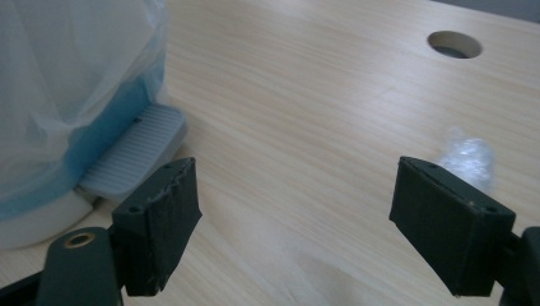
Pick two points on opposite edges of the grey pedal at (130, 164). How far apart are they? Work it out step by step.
True span ≈ 6.8 cm
Edges: (101, 196), (179, 111)
Span in the image = √((179 - 101)² + (196 - 111)²) = 115 px
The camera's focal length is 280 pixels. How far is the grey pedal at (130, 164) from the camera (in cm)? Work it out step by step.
Depth = focal length · true span / span in the image = 280 · 6.8 / 115 = 16.6 cm
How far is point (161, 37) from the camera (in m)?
0.17
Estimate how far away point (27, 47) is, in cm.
11.3
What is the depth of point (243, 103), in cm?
22.4
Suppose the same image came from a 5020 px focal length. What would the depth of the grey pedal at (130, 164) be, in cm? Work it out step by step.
Depth = focal length · true span / span in the image = 5020 · 6.8 / 115 = 296.8 cm
